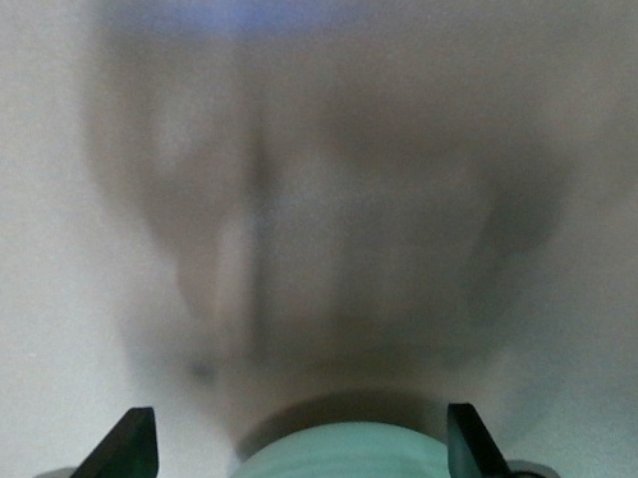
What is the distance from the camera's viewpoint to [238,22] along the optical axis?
4.73 inches

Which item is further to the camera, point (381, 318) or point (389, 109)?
point (381, 318)

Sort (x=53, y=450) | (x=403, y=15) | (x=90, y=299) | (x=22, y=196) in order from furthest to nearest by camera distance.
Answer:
(x=53, y=450)
(x=90, y=299)
(x=22, y=196)
(x=403, y=15)

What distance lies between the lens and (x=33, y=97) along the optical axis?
0.132 m

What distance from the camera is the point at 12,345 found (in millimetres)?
182

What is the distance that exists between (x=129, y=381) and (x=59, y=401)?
0.032 m

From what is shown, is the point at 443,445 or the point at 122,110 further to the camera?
the point at 443,445

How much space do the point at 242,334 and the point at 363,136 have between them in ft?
0.276

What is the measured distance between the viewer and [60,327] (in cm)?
17.7

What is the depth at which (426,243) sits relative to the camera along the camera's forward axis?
0.155 meters

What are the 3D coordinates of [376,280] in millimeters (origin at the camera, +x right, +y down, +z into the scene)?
(19, 14, 163)

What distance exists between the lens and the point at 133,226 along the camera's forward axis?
15.4 centimetres

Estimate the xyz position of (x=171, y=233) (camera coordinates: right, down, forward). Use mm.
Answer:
(-45, -2, 155)

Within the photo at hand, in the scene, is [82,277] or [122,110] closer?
[122,110]

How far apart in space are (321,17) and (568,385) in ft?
0.531

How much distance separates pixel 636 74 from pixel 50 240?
176mm

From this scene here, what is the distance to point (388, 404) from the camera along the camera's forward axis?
0.195 metres

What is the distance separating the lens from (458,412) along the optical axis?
5.50 inches

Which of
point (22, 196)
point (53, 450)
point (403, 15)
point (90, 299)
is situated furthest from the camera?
point (53, 450)

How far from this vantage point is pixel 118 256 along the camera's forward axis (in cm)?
16.0

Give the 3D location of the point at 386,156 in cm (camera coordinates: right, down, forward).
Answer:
(1.9, -2.3, 14.0)

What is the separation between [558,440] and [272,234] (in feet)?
0.506

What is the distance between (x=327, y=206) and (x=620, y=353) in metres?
0.125
